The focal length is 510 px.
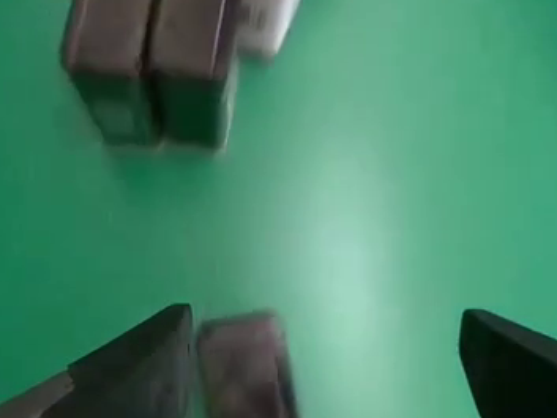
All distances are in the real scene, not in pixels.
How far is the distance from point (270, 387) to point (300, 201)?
0.407ft

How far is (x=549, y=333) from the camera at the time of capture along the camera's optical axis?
10.68 inches

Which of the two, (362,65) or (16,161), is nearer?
(16,161)

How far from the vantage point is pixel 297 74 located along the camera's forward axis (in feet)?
0.96

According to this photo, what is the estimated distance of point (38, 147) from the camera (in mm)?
266

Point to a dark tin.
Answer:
(248,398)

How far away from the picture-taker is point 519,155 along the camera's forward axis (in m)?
0.30

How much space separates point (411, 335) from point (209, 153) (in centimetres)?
14.3

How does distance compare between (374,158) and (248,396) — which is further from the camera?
(374,158)

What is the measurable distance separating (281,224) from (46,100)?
0.14 m

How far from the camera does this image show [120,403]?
0.07 meters

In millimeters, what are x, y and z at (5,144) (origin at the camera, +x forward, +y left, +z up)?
(265, 139, 33)

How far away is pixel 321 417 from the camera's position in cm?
24.6

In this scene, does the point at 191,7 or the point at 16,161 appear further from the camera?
the point at 16,161

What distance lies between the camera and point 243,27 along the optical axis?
267 millimetres

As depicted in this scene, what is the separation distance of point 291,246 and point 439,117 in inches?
4.59

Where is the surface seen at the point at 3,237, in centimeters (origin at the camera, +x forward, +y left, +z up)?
(25.2, 13.5, -1.4)

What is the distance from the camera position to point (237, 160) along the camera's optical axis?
27.7cm
